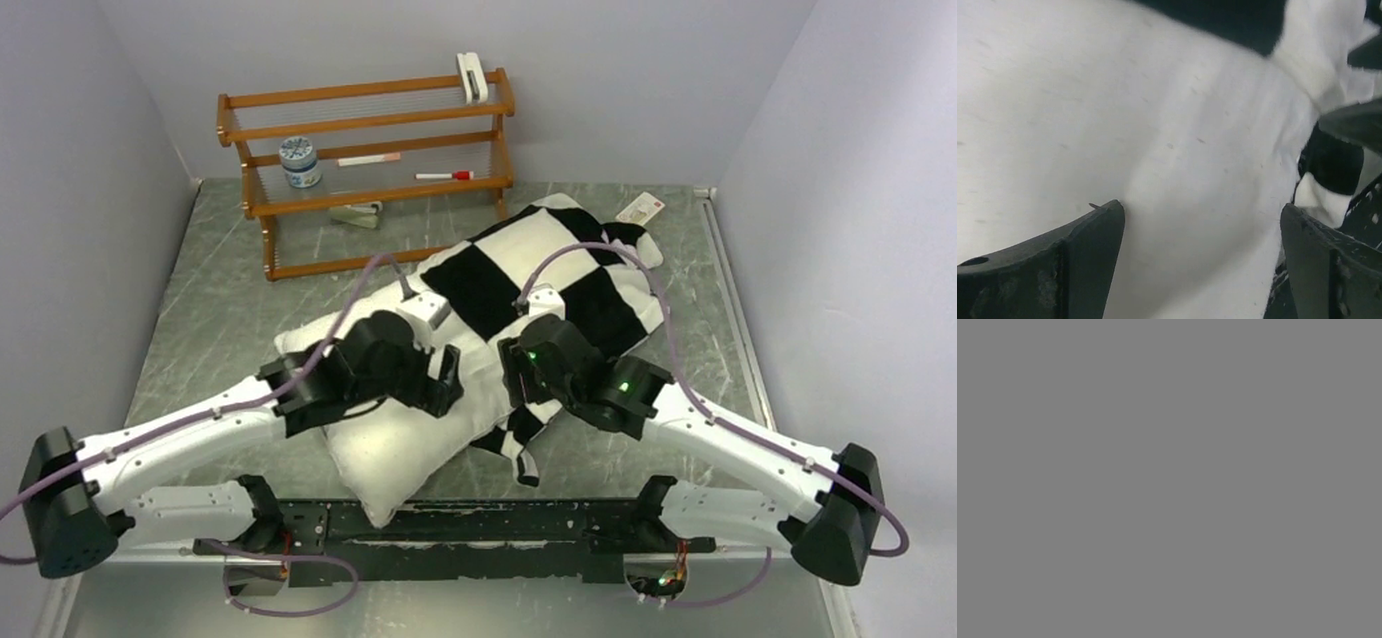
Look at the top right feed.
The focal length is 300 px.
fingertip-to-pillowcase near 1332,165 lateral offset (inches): right 4
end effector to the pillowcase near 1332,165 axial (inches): 4
